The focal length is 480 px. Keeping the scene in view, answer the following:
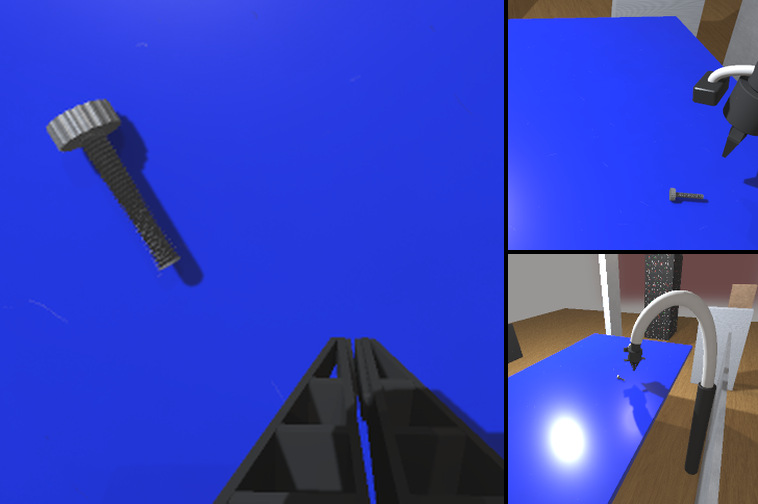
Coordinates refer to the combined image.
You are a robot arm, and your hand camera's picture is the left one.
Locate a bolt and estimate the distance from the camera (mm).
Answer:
[90,134], 145 mm

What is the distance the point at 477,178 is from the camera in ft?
0.462

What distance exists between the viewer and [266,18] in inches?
5.51

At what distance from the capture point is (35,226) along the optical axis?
170mm

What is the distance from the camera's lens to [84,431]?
18.8 cm

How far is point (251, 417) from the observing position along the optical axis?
176 mm

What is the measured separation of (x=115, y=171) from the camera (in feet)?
0.487

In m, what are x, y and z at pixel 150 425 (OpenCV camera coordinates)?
(-0.035, 0.061, 0.183)

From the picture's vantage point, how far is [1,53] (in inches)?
6.19

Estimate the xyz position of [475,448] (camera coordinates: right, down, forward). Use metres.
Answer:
(0.032, 0.028, 0.067)

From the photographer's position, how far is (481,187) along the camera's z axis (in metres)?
0.141
